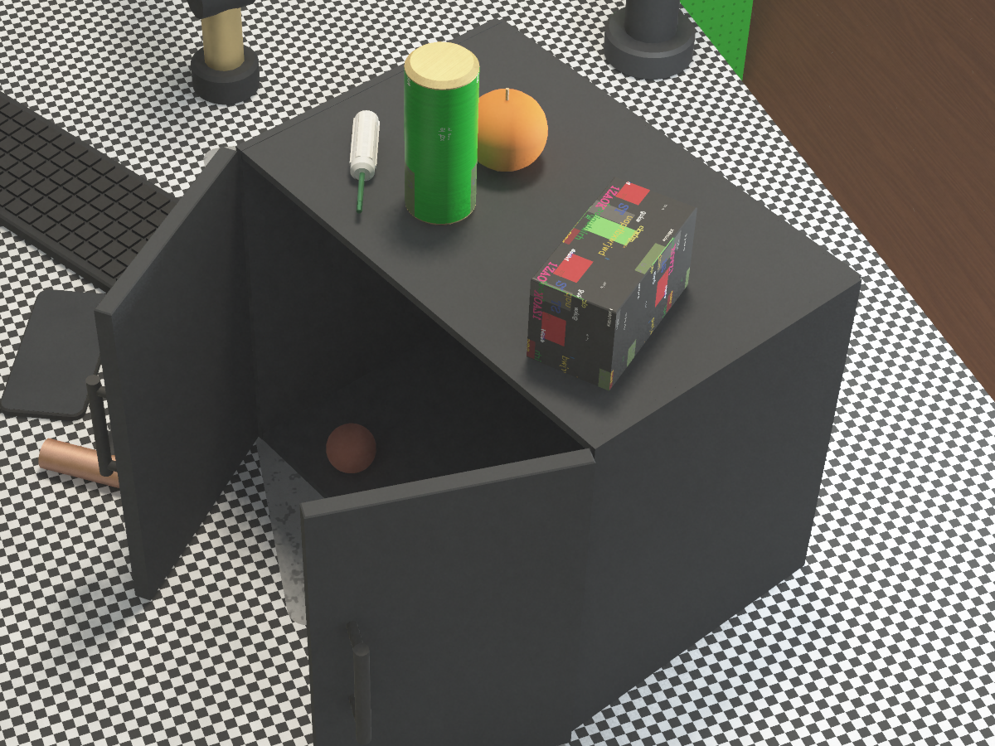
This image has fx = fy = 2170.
Input: Please report the distance between the lens and the box at (x=610, y=283).
Output: Maybe 146cm.
Input: What distance is the ball at (x=351, y=448) from the camera at?
Output: Its depth is about 183cm.
Input: What's the depth to the spot at (x=643, y=131)?
Output: Depth: 169cm.
Input: Work out how far the can at (x=441, y=133) is from the camera's viewpoint.
Output: Its depth is about 154cm.
Input: What distance separates the phone at (x=55, y=358) from the spot at (x=516, y=407)?
Output: They're about 42cm apart.
Input: How far back from the lens is the spot at (x=8, y=118)?
Output: I'd estimate 217cm.
Input: the depth at the phone at (x=55, y=358)?
Output: 194cm, roughly.
